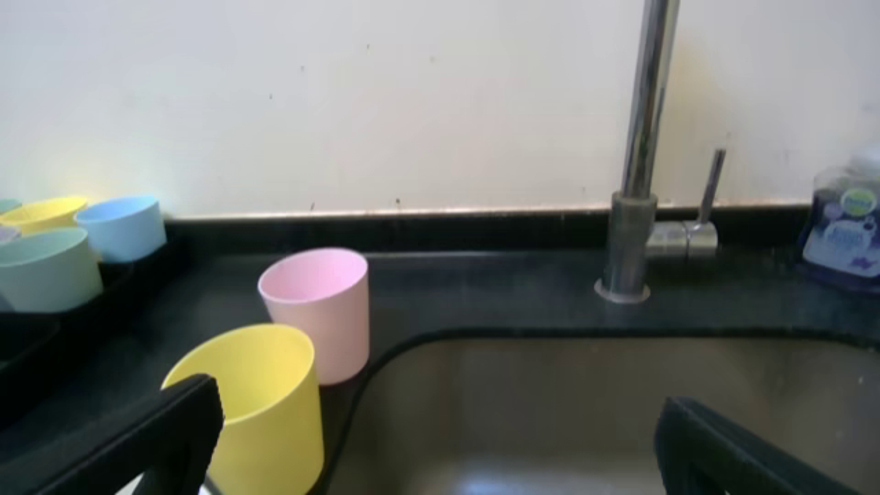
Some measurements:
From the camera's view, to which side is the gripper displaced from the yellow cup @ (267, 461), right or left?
Right
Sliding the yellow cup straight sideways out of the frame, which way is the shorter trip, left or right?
Left
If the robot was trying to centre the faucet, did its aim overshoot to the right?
No
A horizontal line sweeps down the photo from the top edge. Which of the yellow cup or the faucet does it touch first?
The faucet
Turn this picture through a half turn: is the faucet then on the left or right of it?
Left
